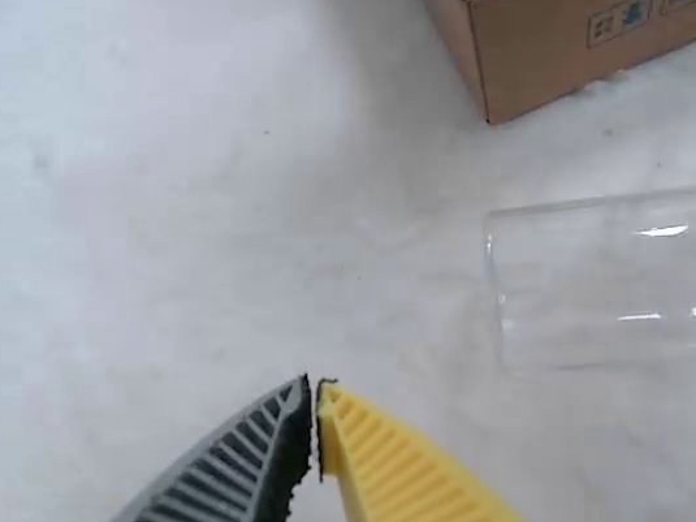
Operator: How far off is the surface at x=645, y=488 from whoever took this picture? Roughly is fine.
Robot: Roughly 16cm.
Operator: How far off is the surface at x=501, y=194 from whoever took this picture? Roughly is fine.
Robot: Roughly 21cm.
Operator: How far off is the surface at x=518, y=89 from whoever took this picture? Roughly is fine.
Robot: Roughly 21cm.
Operator: How far off is the surface at x=234, y=310 from whoever took this picture? Roughly is fine.
Robot: Roughly 23cm.
Operator: How far off is the surface at x=683, y=5 from whoever took this picture? Roughly is fine.
Robot: Roughly 20cm.
Operator: How far off is the surface at x=253, y=82 from whoever took this picture? Roughly is fine.
Robot: Roughly 28cm.
